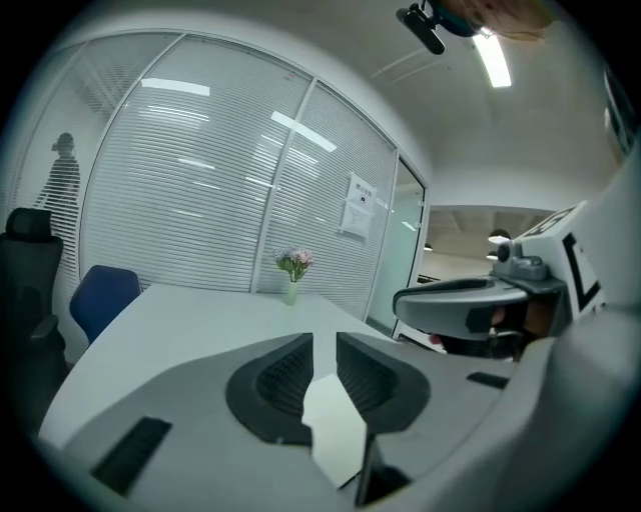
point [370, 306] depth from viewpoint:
145.0 centimeters
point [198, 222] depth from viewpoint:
62.1 centimeters
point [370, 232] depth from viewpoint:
128.1 centimeters
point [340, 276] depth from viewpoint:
117.4 centimeters
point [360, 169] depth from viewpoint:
111.3 centimeters
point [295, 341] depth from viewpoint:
9.2 centimeters
